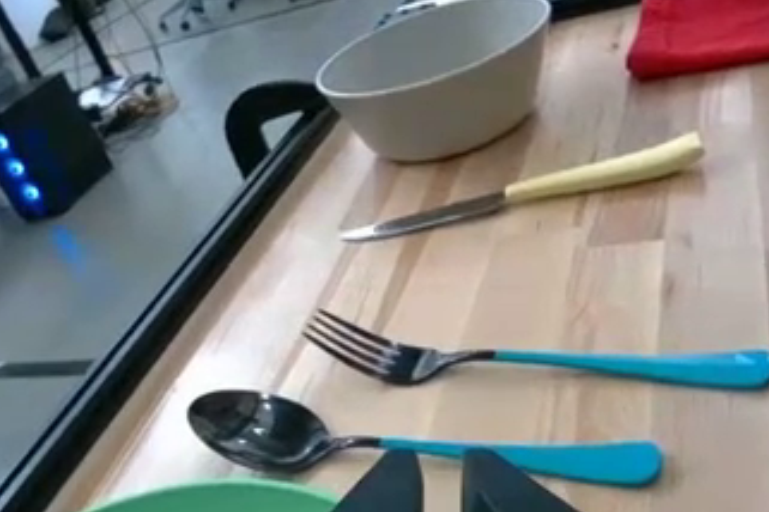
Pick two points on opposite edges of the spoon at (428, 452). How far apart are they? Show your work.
True size ≈ 18.8 cm
Opposite edges: (190, 422), (647, 481)
Apparent size = √((647 - 190)² + (481 - 422)²) = 461 px
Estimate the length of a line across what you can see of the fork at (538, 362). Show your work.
True size ≈ 20.5 cm
Opposite edges: (313, 342), (767, 384)
Apparent size = √((767 - 313)² + (384 - 342)²) = 456 px
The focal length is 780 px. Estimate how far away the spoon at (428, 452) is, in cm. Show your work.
Depth = focal length · true size / apparent size = 780 · 18.8 / 461 = 31.8 cm
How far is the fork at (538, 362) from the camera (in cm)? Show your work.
Depth = focal length · true size / apparent size = 780 · 20.5 / 456 = 35.1 cm
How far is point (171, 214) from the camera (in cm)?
299.3
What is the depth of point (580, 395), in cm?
31.1
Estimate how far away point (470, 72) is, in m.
0.477
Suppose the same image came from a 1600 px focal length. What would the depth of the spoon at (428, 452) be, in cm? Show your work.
Depth = focal length · true size / apparent size = 1600 · 18.8 / 461 = 65.2 cm
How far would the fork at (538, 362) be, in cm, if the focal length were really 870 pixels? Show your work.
Depth = focal length · true size / apparent size = 870 · 20.5 / 456 = 39.1 cm
